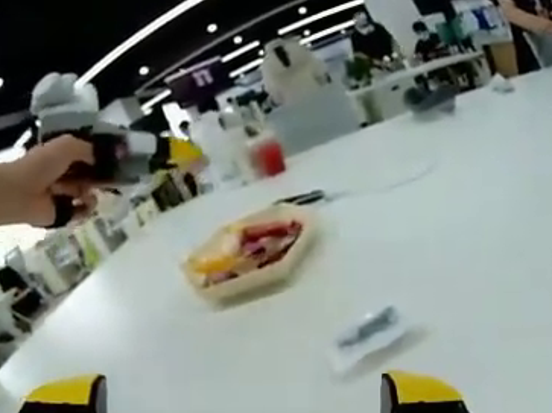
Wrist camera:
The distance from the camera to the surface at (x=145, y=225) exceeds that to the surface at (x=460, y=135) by 52 cm.
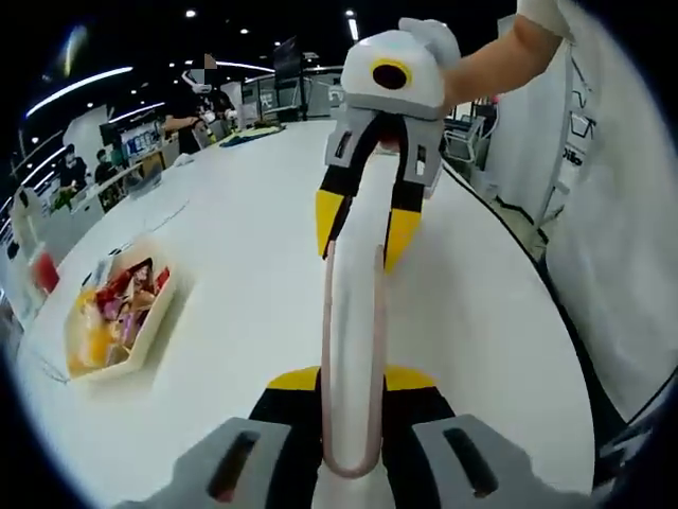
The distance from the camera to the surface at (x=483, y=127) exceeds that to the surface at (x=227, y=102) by 84 cm.
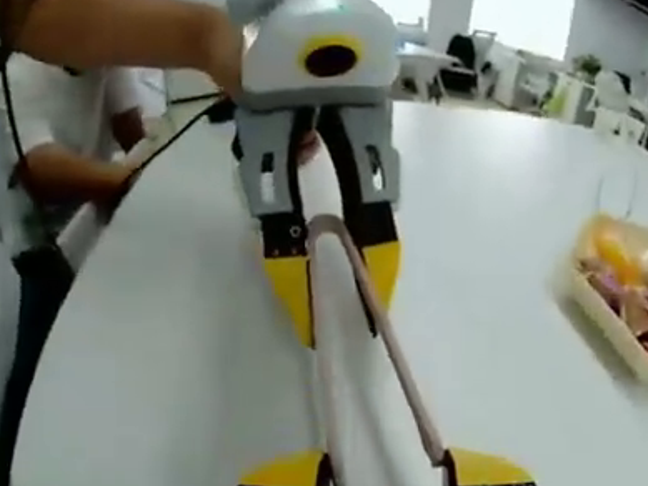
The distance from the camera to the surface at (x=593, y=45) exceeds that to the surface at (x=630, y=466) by 332 cm.
